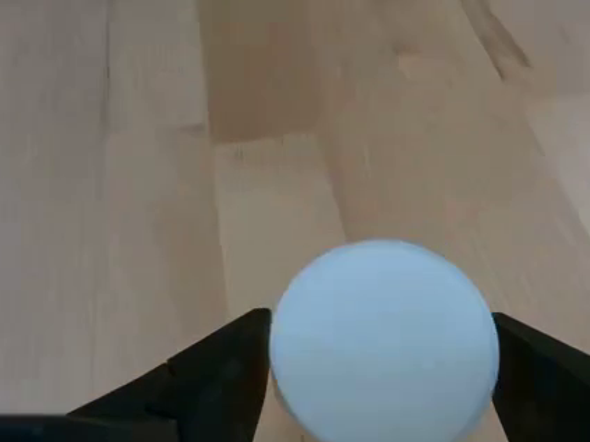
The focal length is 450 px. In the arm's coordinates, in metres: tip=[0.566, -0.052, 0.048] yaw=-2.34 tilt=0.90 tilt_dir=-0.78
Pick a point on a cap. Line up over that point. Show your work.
Cap: pixel (384, 346)
Where the gripper would land: (379, 334)
Gap right in the image ≈ -0.002 m
Gap up in the image ≈ -0.011 m
Image right, in the arm's axes = (cos(yaw), sin(yaw)) = (cos(-2.34), sin(-2.34)) = (-0.696, -0.718)
Image up, in the arm's axes = (-sin(yaw), cos(yaw)) = (0.718, -0.696)
Move = gap right × image right + gap up × image up = -0.002 × (-0.696, -0.718) + (-0.011) × (0.718, -0.696) = (-0.007, 0.009) m
Goal = tip + move = (0.566, -0.052) + (-0.007, 0.009) = (0.559, -0.043) m
Length of the move = √((-0.007)² + 0.009²) = 0.011 m
Lined up before moving (within 0.02 m)? 0.011 < 0.02, so yes
